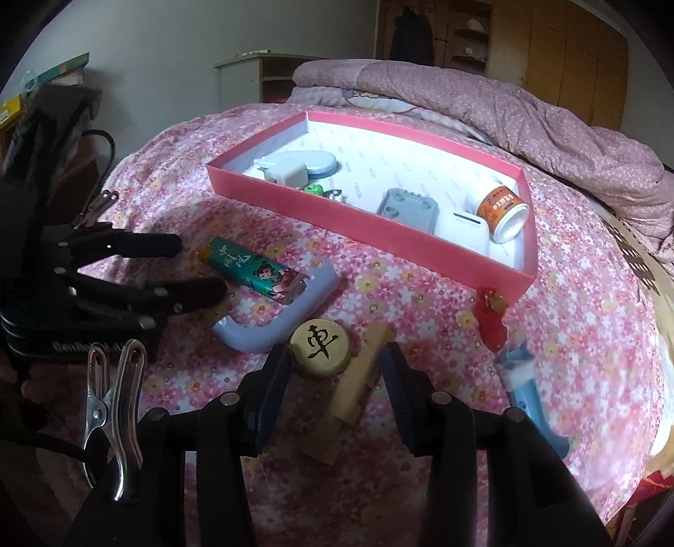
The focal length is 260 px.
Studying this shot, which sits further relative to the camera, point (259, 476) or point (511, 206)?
point (511, 206)

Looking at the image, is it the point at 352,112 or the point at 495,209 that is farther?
the point at 352,112

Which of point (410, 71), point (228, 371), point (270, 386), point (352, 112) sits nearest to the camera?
point (270, 386)

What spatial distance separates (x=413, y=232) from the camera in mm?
148

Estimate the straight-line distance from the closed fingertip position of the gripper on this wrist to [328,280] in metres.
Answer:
0.043

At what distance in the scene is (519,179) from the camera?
21.3 centimetres

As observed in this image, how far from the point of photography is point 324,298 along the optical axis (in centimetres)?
14.7

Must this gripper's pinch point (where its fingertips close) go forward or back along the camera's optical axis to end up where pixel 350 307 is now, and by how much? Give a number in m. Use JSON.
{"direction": "forward", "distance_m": 0.023}

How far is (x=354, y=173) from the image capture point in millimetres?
237

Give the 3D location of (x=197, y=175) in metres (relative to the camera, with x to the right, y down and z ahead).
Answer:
(-0.171, -0.131, 0.263)

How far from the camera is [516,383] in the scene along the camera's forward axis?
106 millimetres

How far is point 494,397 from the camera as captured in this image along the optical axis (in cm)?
11.4

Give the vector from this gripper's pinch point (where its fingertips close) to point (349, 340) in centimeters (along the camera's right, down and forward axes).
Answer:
(0.5, -0.8, -0.1)

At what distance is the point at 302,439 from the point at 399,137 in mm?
305

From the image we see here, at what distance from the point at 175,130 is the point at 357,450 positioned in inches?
21.10

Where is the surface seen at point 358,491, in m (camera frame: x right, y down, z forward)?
(0.010, 0.096, 0.091)

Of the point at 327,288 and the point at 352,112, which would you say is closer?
the point at 327,288

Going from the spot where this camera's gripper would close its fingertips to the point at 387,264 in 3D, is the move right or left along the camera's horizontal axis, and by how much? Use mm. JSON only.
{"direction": "right", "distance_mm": 32}

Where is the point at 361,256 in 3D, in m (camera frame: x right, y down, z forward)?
(0.016, -0.018, 0.173)

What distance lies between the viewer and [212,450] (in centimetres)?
5.2

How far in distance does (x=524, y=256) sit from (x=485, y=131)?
642 mm

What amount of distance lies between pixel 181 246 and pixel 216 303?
0.077m

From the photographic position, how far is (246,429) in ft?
0.217

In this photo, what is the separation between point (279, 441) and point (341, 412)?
0.034m

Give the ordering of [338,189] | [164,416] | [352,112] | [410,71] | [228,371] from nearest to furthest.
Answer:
[164,416]
[228,371]
[338,189]
[352,112]
[410,71]

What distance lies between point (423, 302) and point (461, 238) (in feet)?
0.170

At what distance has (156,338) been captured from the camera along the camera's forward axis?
89 millimetres
